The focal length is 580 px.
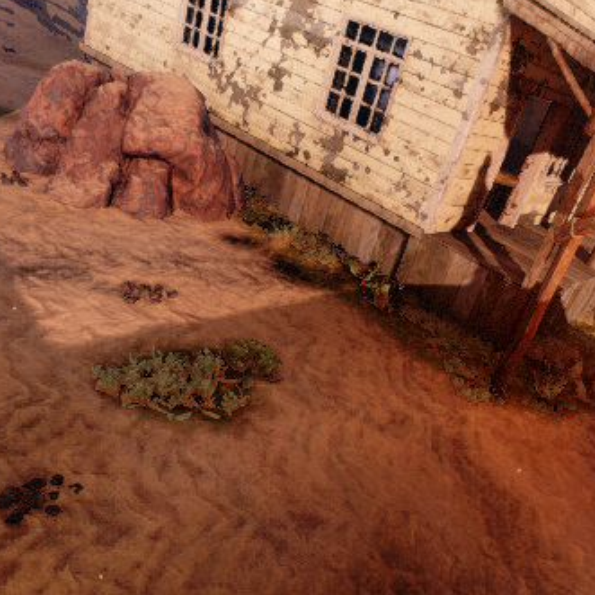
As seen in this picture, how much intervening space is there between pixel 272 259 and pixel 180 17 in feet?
19.5

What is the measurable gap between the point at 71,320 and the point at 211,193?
4007mm

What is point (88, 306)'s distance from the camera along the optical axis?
633 centimetres

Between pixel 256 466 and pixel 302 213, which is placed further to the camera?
pixel 302 213

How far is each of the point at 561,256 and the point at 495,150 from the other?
3356 millimetres

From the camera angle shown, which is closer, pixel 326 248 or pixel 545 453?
pixel 545 453

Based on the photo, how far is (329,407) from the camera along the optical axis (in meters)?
5.75

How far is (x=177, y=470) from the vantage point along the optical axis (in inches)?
175

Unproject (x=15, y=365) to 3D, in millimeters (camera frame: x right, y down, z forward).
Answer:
(-2397, 626, 5164)

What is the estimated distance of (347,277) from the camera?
906cm

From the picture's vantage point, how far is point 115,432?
15.4ft

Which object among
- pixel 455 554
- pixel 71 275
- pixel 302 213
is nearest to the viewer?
pixel 455 554

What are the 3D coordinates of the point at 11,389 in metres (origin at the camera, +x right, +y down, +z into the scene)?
(-2.30, 0.78, 4.87)

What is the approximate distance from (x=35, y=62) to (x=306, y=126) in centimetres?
966

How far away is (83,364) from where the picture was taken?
5.42m

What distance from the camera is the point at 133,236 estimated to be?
828cm

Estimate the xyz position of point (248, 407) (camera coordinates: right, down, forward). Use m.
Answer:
(-0.44, 1.06, 5.41)

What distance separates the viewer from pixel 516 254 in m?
9.06

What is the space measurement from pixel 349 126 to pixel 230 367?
5.10 meters

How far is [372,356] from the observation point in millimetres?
6936

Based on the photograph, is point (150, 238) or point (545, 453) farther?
point (150, 238)

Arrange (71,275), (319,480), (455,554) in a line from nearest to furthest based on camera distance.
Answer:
(455,554) < (319,480) < (71,275)

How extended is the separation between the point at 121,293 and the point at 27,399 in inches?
83.0
